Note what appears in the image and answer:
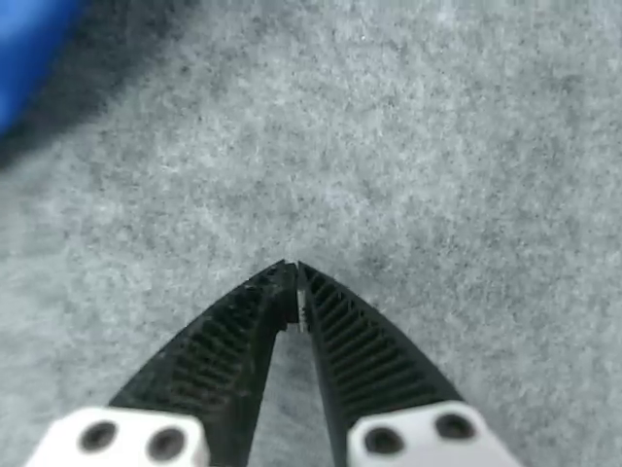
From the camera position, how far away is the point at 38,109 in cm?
12.5

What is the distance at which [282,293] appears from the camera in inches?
4.63

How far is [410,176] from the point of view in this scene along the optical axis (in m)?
0.139

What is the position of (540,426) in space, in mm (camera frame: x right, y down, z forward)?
(77, 65, 145)

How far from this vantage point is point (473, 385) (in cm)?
14.1

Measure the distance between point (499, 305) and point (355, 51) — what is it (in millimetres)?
93

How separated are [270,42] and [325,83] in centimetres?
2.0

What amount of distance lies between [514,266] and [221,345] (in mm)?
99

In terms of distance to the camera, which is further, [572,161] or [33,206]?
[572,161]

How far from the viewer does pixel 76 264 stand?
0.416 ft

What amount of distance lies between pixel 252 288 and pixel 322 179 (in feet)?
0.133

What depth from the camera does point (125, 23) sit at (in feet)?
0.420

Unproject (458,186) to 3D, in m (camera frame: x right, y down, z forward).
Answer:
(0.049, -0.013, 0.141)

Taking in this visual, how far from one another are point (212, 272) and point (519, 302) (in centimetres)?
9.8

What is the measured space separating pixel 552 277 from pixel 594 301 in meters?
0.017

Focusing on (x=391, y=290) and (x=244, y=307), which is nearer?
(x=244, y=307)

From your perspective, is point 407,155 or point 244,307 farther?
point 407,155

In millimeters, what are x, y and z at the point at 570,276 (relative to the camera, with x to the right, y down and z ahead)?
(88, 17, 146)

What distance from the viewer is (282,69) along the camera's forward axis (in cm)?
13.4

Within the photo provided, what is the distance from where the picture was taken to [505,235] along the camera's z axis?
0.143 meters

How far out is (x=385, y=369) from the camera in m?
0.091
